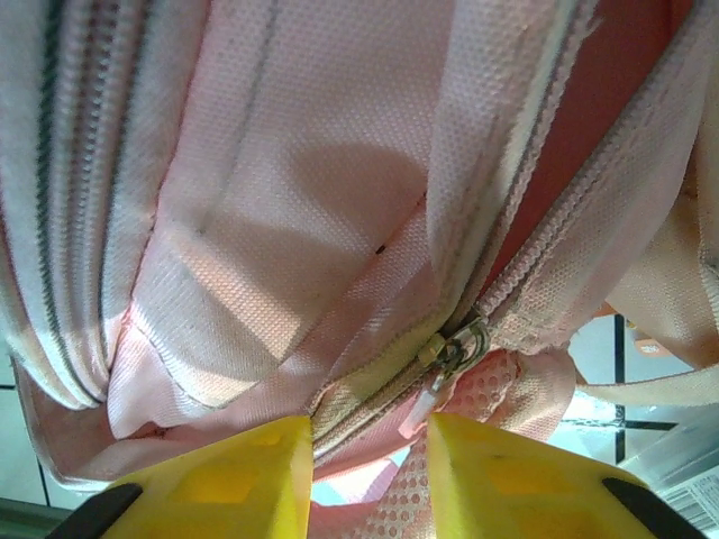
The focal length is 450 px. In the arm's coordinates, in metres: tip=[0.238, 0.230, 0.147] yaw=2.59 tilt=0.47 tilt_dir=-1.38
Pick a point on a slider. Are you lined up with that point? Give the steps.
Slider: pixel (455, 350)
Where the gripper would land: (375, 428)
Gap right in the image ≈ 0.017 m
Gap up in the image ≈ 0.019 m
Image right, in the arm's axes = (cos(yaw), sin(yaw)) = (cos(2.59), sin(2.59)) = (-0.852, 0.524)
Image up, in the arm's axes = (-sin(yaw), cos(yaw)) = (-0.524, -0.852)
Move = gap right × image right + gap up × image up = 0.017 × (-0.852, 0.524) + 0.019 × (-0.524, -0.852) = (-0.024, -0.007) m
Goal = tip + move = (0.238, 0.230) + (-0.024, -0.007) = (0.214, 0.223) m
Length of the move = √((-0.024)² + (-0.007)²) = 0.025 m
Lined up (within 0.02 m)? 0.025 ≥ 0.02, so no
